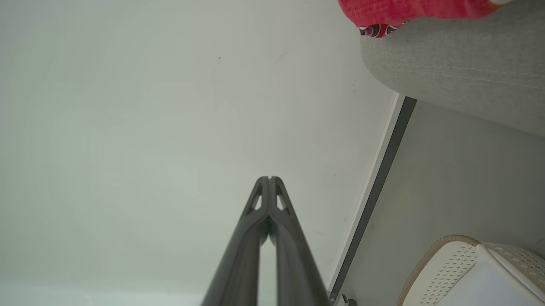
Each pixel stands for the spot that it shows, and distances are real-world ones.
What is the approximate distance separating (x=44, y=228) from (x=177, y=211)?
0.526 metres

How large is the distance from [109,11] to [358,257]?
1.173m

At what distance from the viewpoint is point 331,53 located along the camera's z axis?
55.2 centimetres

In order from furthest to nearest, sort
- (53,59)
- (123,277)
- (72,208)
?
(123,277) → (72,208) → (53,59)

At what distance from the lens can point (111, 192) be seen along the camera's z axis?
70.4cm

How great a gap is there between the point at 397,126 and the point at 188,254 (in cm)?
93.0

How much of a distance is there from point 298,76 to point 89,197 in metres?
0.803

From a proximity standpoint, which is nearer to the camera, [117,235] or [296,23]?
[296,23]

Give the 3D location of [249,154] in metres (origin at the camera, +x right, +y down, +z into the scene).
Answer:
(-0.071, -0.048, 0.678)

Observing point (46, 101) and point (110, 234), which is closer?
point (46, 101)

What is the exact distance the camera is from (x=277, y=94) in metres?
0.595

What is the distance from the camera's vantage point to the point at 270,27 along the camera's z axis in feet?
1.691

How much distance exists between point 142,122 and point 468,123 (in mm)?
855

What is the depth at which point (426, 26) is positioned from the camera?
19.3cm

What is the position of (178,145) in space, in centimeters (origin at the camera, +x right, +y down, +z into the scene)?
(-28.9, -7.5, 64.6)

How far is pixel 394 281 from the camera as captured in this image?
684 mm

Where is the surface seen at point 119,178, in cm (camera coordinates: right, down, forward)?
(-50.4, 3.0, 68.2)

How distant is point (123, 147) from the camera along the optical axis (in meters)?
0.634

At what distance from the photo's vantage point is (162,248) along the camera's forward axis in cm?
84.8

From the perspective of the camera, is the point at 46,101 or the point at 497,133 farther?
the point at 46,101

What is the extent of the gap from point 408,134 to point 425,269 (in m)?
0.421

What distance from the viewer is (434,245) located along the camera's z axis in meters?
0.382

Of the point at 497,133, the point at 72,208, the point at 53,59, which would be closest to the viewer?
the point at 497,133
